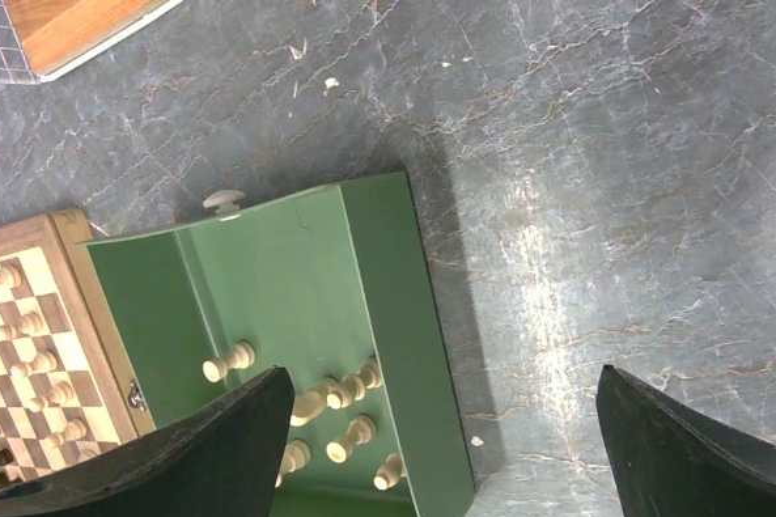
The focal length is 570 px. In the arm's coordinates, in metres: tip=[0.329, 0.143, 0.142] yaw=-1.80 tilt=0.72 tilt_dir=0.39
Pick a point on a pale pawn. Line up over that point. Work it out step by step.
Pale pawn: pixel (361, 426)
Where the gripper would land: (572, 273)
Offset right in the image ≈ -0.119 m
Offset up in the image ≈ -0.105 m
Image right, in the arm's axes = (cos(yaw), sin(yaw)) = (cos(-1.80), sin(-1.80)) = (-0.227, -0.974)
Image up, in the arm's axes = (-sin(yaw), cos(yaw)) = (0.974, -0.227)
Move = offset right * image right + offset up * image up = -0.119 * (-0.227, -0.974) + (-0.105) * (0.974, -0.227) = (-0.075, 0.140) m
New position = tip + move = (0.329, 0.143) + (-0.075, 0.140) = (0.254, 0.283) m
Distance to move = sqrt((-0.075)^2 + 0.140^2) = 0.159 m
Lined up already (within 0.02 m)? 0.159 >= 0.02, so no
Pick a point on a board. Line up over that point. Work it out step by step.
Board: pixel (30, 245)
Where the gripper would land: (572, 273)
Offset right in the image ≈ -0.384 m
Offset up in the image ≈ -0.012 m (measured parallel to the ground, though from here the point appears above the landing spot)
Image right, in the arm's axes = (cos(yaw), sin(yaw)) = (cos(-1.80), sin(-1.80)) = (-0.227, -0.974)
Image up, in the arm's axes = (-sin(yaw), cos(yaw)) = (0.974, -0.227)
Move = offset right * image right + offset up * image up = -0.384 * (-0.227, -0.974) + (-0.012) * (0.974, -0.227) = (0.075, 0.377) m
New position = tip + move = (0.329, 0.143) + (0.075, 0.377) = (0.404, 0.520) m
Distance to move = sqrt(0.075^2 + 0.377^2) = 0.384 m
Lined up already (within 0.02 m)? 0.384 >= 0.02, so no
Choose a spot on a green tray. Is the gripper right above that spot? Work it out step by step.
Green tray: pixel (292, 275)
Where the gripper would land: (572, 273)
Offset right in the image ≈ -0.166 m
Offset up in the image ≈ -0.018 m
Image right, in the arm's axes = (cos(yaw), sin(yaw)) = (cos(-1.80), sin(-1.80)) = (-0.227, -0.974)
Image up, in the arm's axes = (-sin(yaw), cos(yaw)) = (0.974, -0.227)
Move = offset right * image right + offset up * image up = -0.166 * (-0.227, -0.974) + (-0.018) * (0.974, -0.227) = (0.020, 0.166) m
New position = tip + move = (0.329, 0.143) + (0.020, 0.166) = (0.349, 0.309) m
Distance to move = sqrt(0.020^2 + 0.166^2) = 0.167 m
Lined up (within 0.02 m)? 0.167 >= 0.02, so no
